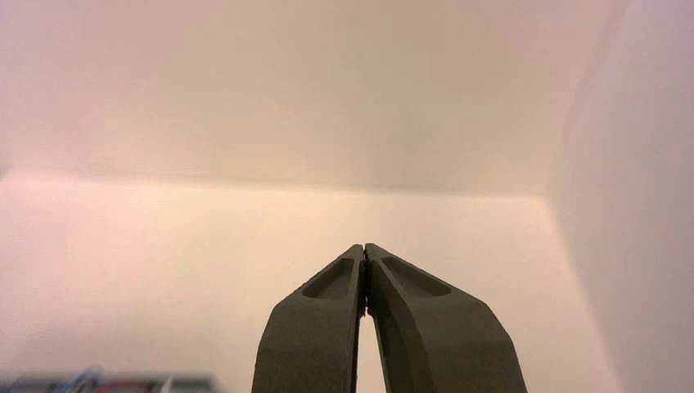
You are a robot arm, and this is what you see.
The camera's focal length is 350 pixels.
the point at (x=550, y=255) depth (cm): 52.2
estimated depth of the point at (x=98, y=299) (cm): 50.4
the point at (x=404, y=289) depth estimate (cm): 9.3
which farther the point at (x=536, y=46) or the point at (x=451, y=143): point at (x=451, y=143)
